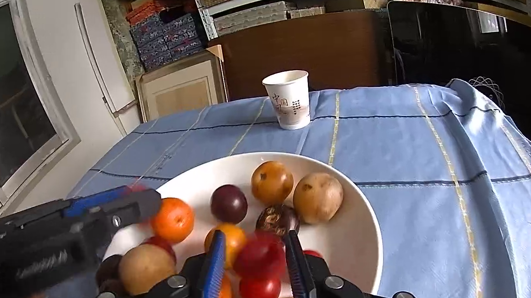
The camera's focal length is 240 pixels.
Q: Which way should the bowl at column 367, row 242 slide to get farther from the centre of the photo, right or left?
1. left 2. right
A: 2.
Q: Which half of the photo should I crop off to remove the part of the bowl at column 367, row 242, left or right?
1. right 2. left
A: 1.
Q: To get the blue checked cloth at column 429, row 165 more centred, should the arm rotate the camera a bit right?
1. no 2. yes
A: 2.
Q: If the gripper is at the image centre, which way, right or left, must it move in the image to get away from the blue checked cloth at column 429, row 165?
1. left 2. right
A: 1.
